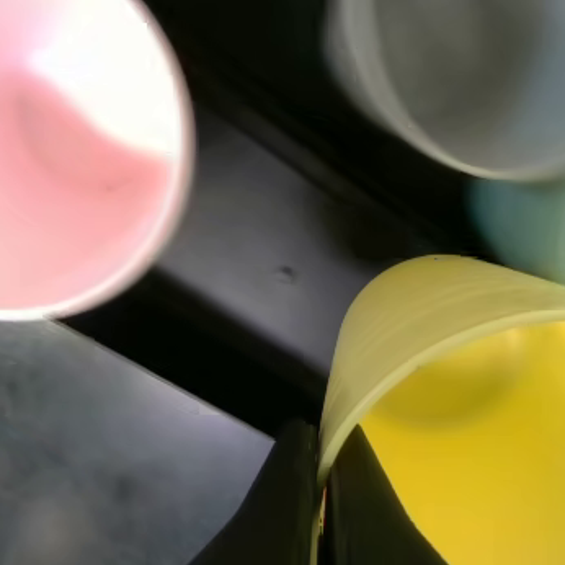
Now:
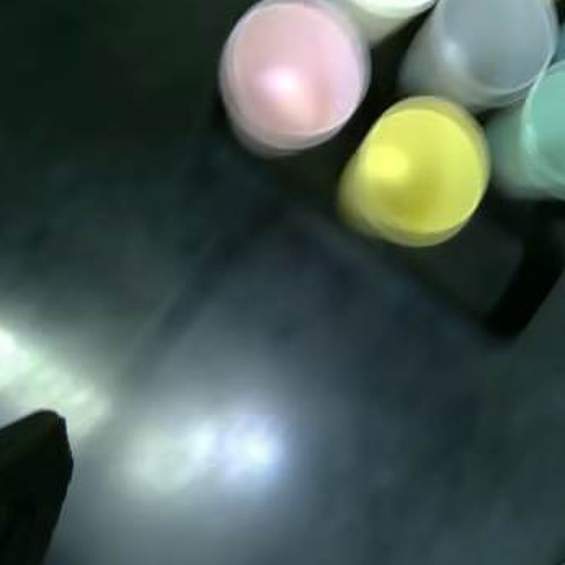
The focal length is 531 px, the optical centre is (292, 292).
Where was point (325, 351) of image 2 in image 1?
[190, 510]
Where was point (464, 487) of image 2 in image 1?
out of view
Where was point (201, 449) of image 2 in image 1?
out of view
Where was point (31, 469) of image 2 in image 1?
on the gripper
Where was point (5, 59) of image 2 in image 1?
out of view
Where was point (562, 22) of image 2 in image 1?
out of view
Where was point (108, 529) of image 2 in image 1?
out of view
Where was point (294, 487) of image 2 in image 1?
out of view
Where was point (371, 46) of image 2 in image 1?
out of view
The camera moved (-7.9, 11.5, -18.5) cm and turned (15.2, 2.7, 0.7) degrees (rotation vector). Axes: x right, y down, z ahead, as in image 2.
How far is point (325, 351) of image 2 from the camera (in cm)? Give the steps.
In image 1: (190, 510)
Lens distortion: small
With the camera's turn undone = (190, 510) rotated by (-15.2, -2.7, -0.7) degrees = (148, 705)
Shift in y = 705 - 351 = 354 px
Pixels from centre = 705 - 292 = 413 px
Depth = (focal length · move down - pixels from centre · move ahead) / shift = (531 · 11.5 - 413 · (-18.5)) / 354 = (6106.5 - (-7640.5)) / 354 = 13747 / 354 = 38.8 cm
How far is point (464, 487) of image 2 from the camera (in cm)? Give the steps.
In image 1: out of view, so can't triangulate
Estimated depth ≈ 41.1 cm
